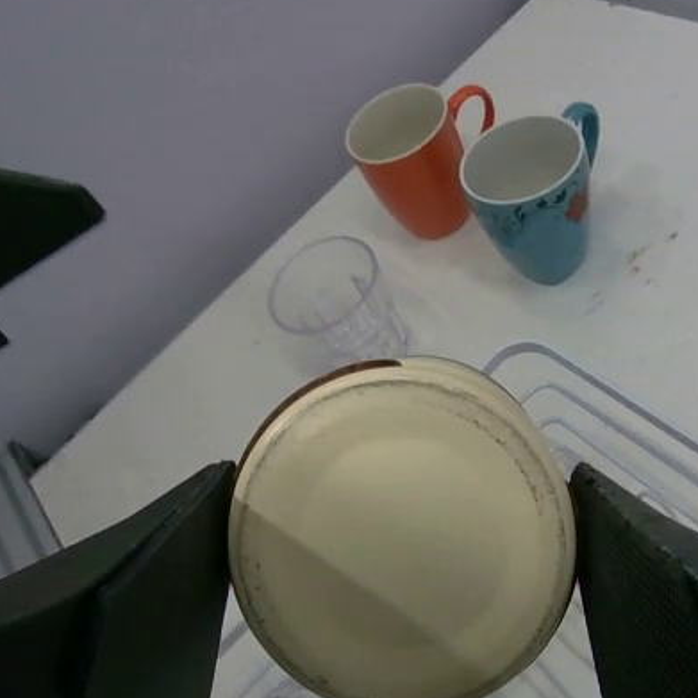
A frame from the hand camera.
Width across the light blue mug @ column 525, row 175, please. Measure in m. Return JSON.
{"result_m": 0.083}
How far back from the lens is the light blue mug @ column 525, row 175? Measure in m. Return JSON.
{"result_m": 0.499}
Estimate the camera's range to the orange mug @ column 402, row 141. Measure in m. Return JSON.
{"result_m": 0.552}
